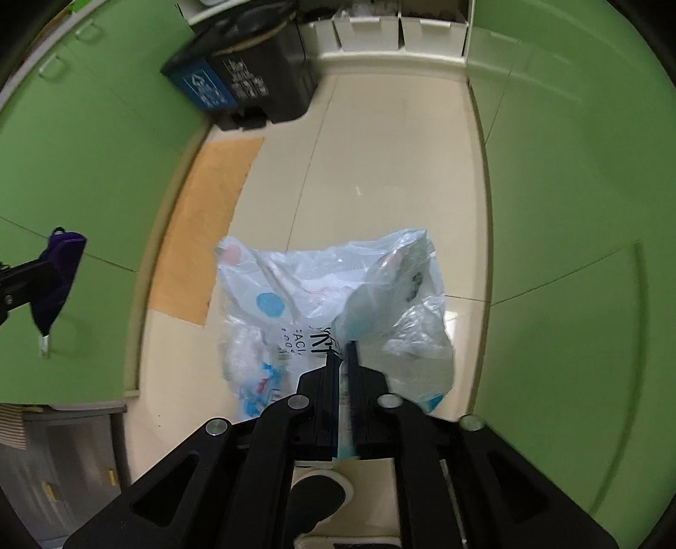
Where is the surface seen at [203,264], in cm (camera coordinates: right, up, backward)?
(-37.4, 3.0, -66.1)

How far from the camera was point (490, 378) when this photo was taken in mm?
361

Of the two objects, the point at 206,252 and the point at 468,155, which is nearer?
the point at 468,155

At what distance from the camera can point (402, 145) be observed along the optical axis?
0.628 meters

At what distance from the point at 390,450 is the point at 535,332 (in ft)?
0.959

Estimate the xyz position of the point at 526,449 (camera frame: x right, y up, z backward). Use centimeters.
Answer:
(21.3, -19.3, -18.4)

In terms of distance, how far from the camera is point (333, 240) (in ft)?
1.957

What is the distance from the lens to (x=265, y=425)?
6.2 cm

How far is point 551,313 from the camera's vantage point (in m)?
0.218

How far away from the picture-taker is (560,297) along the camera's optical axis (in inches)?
8.03

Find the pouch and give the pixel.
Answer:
(59, 270)

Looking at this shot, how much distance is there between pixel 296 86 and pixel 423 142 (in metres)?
0.408

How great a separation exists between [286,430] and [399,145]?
71.4 centimetres

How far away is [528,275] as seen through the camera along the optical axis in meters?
0.293

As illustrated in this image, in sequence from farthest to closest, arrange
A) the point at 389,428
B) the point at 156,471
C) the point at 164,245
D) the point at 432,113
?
the point at 164,245
the point at 432,113
the point at 389,428
the point at 156,471

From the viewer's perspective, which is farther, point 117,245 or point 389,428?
point 117,245

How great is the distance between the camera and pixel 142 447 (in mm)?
576

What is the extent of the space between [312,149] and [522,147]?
54.5cm

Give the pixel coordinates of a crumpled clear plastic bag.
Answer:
[332, 303]
